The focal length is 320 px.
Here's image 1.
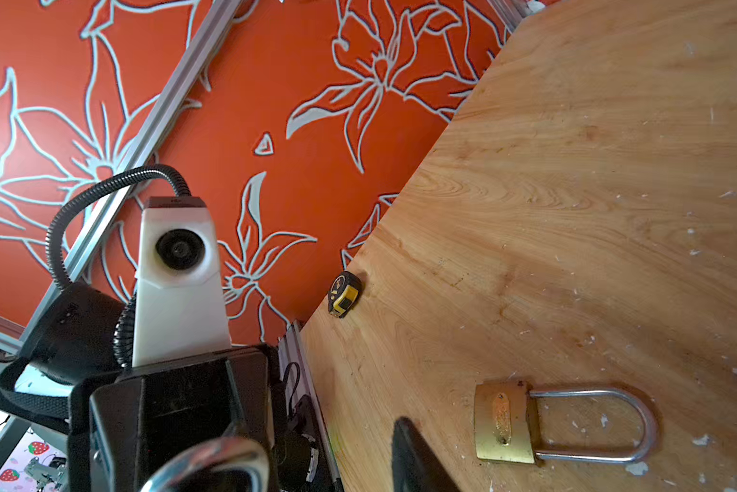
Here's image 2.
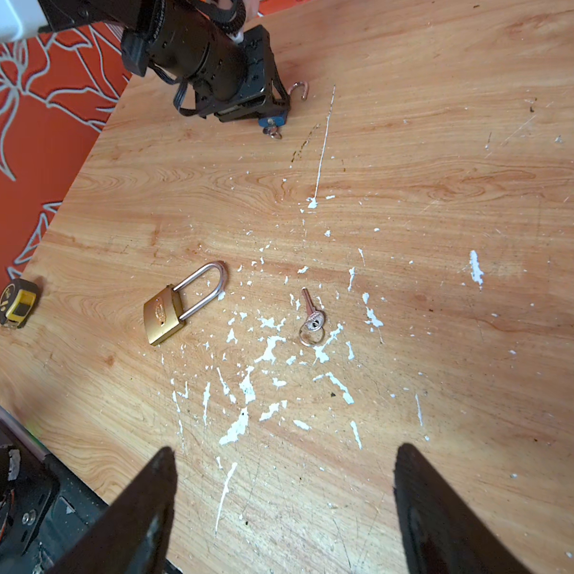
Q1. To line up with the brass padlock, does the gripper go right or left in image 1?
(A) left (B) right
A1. B

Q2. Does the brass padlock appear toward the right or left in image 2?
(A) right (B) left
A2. B

